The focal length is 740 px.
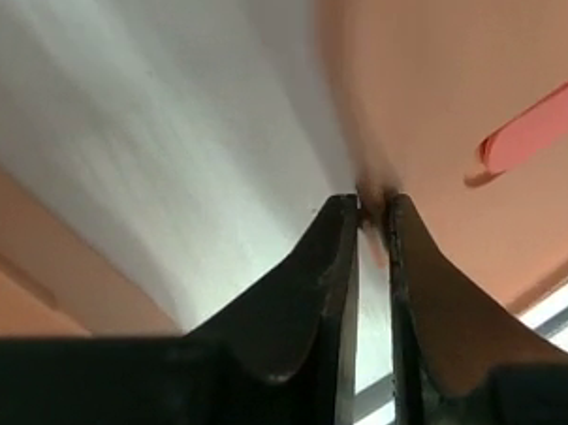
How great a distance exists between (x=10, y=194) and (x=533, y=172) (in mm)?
118

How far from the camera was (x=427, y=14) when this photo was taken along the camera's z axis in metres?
0.133

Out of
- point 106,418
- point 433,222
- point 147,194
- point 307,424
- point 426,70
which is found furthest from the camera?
point 147,194

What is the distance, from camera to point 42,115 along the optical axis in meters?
0.168

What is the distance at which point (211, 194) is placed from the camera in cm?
19.2

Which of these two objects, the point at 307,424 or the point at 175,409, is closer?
the point at 175,409

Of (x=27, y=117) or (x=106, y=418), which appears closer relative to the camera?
(x=106, y=418)

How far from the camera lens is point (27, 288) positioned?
0.130 meters

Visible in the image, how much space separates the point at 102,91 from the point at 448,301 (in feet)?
0.346

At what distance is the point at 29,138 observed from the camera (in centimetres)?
17.0

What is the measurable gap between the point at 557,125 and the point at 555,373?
0.478ft

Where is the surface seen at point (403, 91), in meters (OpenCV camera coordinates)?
(0.023, -0.024, 0.141)

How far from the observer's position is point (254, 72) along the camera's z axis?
0.178 metres

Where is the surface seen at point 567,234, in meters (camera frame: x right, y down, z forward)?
(0.078, 0.006, 0.197)

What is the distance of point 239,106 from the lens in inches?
7.15

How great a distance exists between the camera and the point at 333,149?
19.6cm

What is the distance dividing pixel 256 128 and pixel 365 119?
51 millimetres

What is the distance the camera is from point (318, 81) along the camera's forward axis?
0.606ft

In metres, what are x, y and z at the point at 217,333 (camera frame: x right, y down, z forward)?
(-0.007, 0.013, 0.085)

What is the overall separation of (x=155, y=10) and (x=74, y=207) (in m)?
0.052

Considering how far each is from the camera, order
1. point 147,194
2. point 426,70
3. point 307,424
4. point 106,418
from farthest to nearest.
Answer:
point 147,194, point 426,70, point 307,424, point 106,418

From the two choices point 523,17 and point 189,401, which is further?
point 523,17

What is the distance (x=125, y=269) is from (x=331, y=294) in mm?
107
